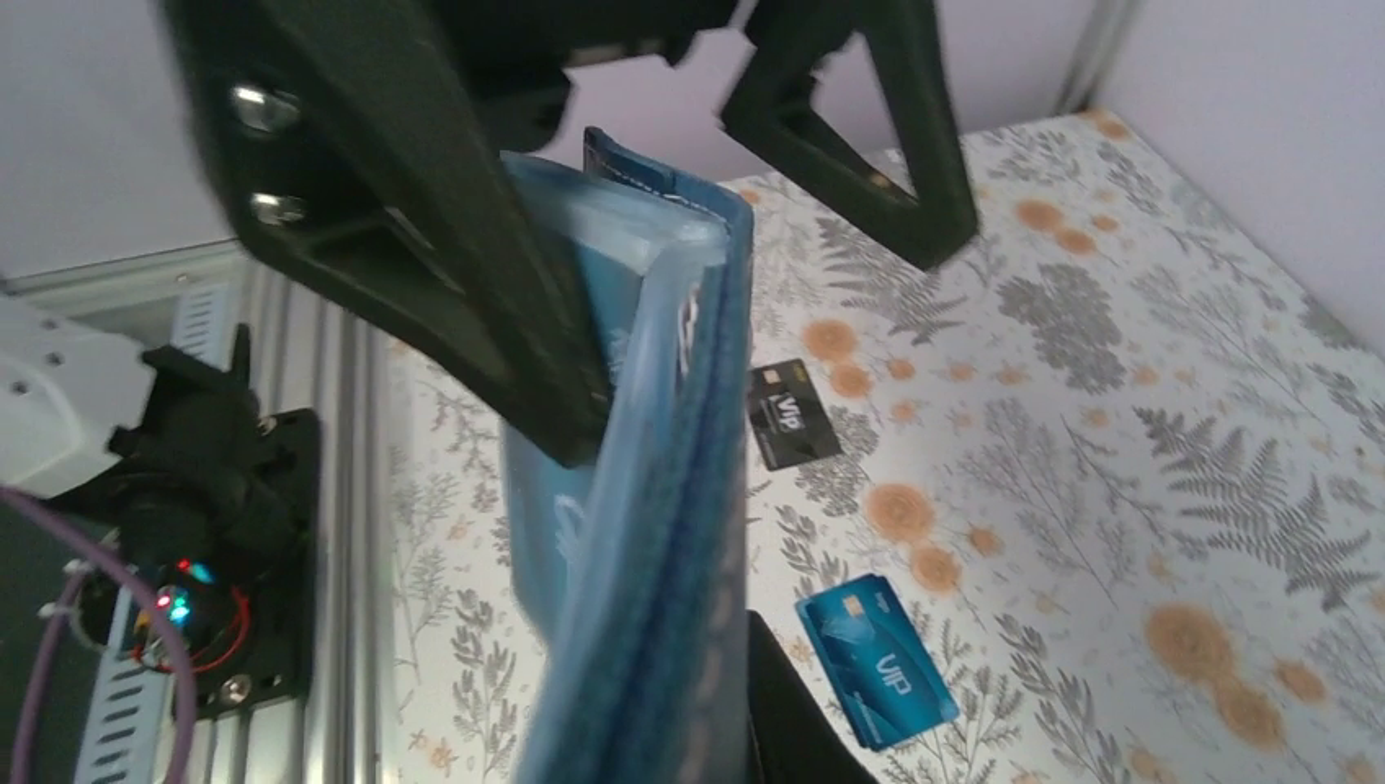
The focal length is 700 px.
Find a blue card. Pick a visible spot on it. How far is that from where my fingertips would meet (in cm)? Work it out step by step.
Where the fingertips would meet: pixel (709, 647), depth ≈ 9.5 cm
Blue card: pixel (882, 670), depth ≈ 39.0 cm
Ahead = object depth - fingertip depth = 39.0 - 9.5 = 29.5 cm
Right of the fingertips ≈ 10.3 cm
Down from the fingertips ≈ 11.8 cm
Total distance = sqrt(ahead^2 + right^2 + down^2) = sqrt(29.5^2 + 10.3^2 + 11.8^2) = 33.4 cm
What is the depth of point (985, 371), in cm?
50.9
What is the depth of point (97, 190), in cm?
54.7
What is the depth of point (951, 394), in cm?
49.8
